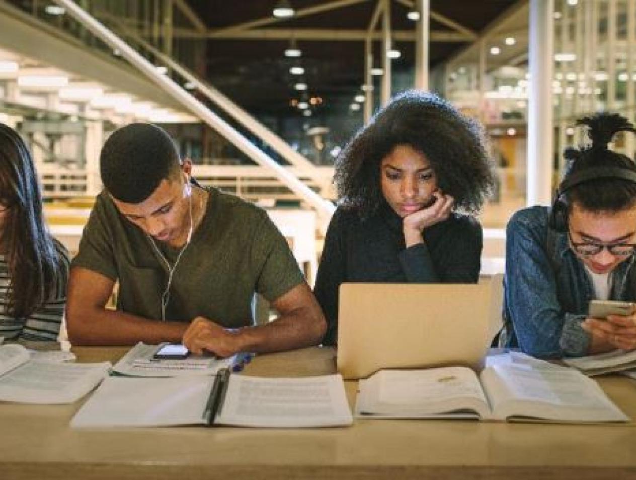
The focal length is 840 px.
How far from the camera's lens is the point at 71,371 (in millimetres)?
1498

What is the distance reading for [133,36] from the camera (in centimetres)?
953

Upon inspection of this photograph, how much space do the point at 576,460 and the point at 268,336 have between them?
78 centimetres

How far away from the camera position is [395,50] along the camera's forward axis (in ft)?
36.3

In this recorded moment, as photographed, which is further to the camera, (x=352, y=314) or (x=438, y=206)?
(x=438, y=206)

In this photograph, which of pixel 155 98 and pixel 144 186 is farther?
pixel 155 98

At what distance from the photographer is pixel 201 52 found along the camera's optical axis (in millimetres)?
13273

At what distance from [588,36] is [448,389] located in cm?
811

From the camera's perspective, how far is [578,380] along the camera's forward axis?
4.74ft

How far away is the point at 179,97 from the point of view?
5.45 metres

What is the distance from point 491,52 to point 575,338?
40.4ft

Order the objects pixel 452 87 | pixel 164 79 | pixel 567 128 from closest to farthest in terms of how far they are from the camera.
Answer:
pixel 567 128, pixel 164 79, pixel 452 87

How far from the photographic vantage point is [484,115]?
1182 centimetres

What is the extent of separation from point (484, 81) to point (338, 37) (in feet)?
8.01

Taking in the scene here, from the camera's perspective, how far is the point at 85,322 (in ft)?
6.05

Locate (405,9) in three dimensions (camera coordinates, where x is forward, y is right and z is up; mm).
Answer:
(10656, 1119, 2935)

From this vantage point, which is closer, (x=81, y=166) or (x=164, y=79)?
(x=164, y=79)

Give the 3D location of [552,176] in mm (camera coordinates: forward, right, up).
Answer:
(4203, 1178, 318)

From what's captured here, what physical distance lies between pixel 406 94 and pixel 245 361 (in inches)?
38.8

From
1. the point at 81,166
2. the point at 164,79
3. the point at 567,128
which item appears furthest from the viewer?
the point at 81,166

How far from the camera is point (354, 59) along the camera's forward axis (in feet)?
43.9

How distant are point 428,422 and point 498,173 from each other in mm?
1212

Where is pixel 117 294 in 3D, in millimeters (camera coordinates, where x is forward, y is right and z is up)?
(2066, -496, -134)
